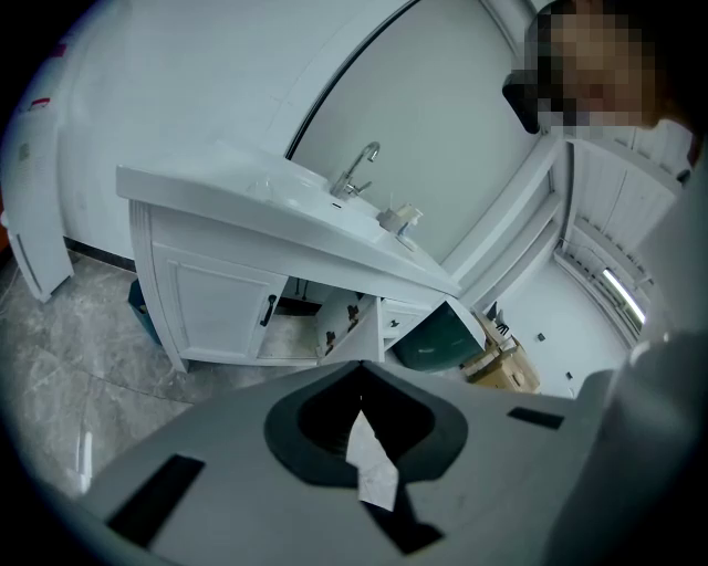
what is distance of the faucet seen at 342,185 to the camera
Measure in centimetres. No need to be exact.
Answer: It's roughly 62 cm from the lens.
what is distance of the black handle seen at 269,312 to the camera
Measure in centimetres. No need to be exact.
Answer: It's roughly 37 cm from the lens.
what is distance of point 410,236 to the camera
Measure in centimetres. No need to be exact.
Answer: It's roughly 119 cm from the lens.
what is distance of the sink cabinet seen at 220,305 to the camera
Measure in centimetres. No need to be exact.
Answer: It's roughly 33 cm from the lens.
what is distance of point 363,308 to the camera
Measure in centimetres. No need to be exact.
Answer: It's roughly 56 cm from the lens.
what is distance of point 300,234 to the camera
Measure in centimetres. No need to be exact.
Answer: It's roughly 26 cm from the lens.
